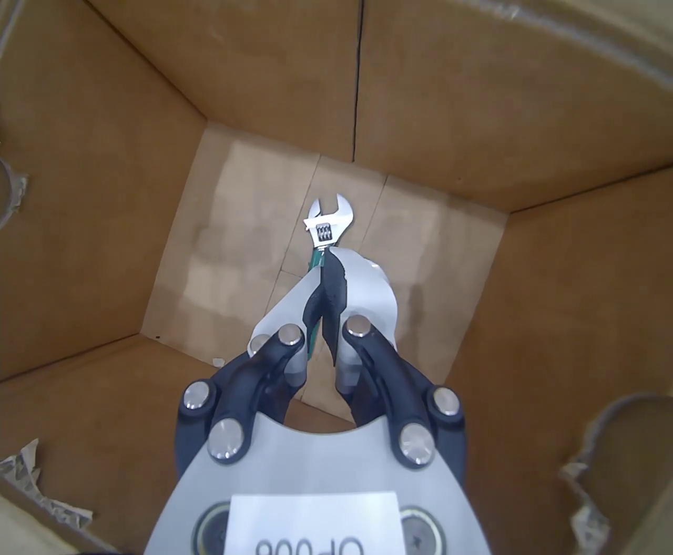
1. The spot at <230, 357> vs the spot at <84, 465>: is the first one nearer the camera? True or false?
False
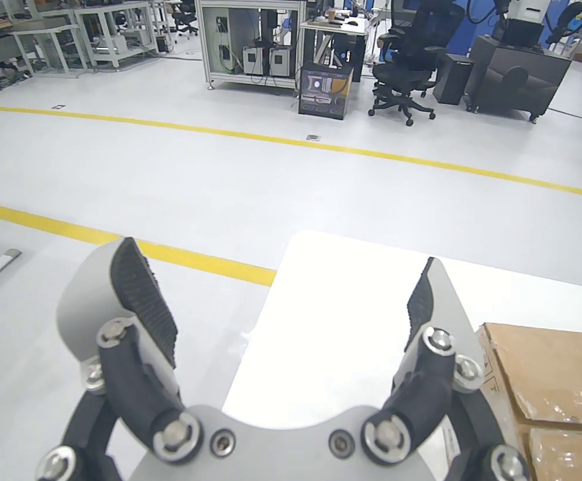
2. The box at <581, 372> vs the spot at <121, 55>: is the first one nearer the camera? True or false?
True
